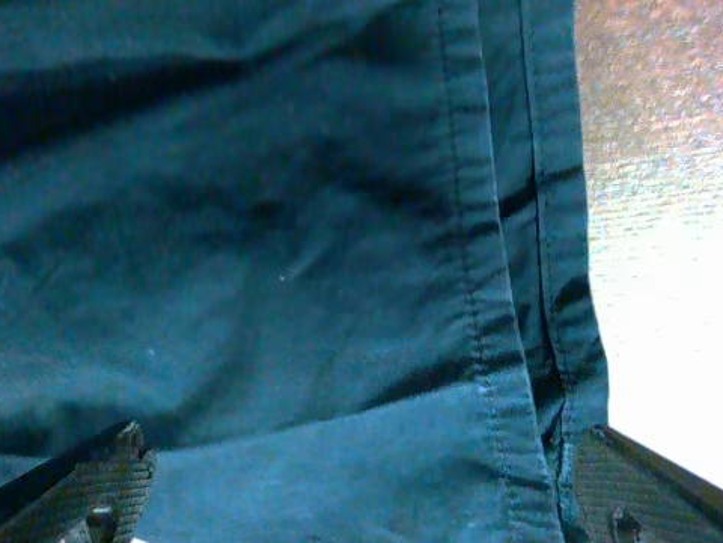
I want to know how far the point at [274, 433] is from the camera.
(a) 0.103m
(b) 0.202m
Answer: (b) 0.202m
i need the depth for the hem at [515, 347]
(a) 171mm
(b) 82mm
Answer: (a) 171mm
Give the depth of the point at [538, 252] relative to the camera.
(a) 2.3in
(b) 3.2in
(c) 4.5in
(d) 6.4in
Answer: (d) 6.4in
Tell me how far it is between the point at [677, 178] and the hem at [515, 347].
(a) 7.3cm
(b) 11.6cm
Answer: (a) 7.3cm
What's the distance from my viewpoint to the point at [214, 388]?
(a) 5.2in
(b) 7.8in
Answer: (b) 7.8in
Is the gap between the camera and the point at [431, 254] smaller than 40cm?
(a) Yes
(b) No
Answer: (a) Yes
